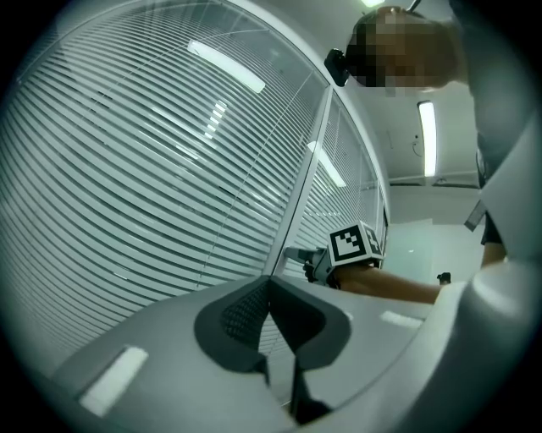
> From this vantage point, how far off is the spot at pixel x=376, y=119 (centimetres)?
Close to 156.0 centimetres.
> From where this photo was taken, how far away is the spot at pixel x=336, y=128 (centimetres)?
65.4 centimetres from the camera.
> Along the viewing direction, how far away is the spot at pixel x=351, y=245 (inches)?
Approximately 7.3 inches.
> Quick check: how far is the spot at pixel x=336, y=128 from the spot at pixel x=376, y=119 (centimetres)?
Around 206.2 centimetres.
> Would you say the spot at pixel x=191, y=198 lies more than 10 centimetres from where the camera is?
yes
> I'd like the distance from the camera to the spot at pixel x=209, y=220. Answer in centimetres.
Around 25.0 centimetres.
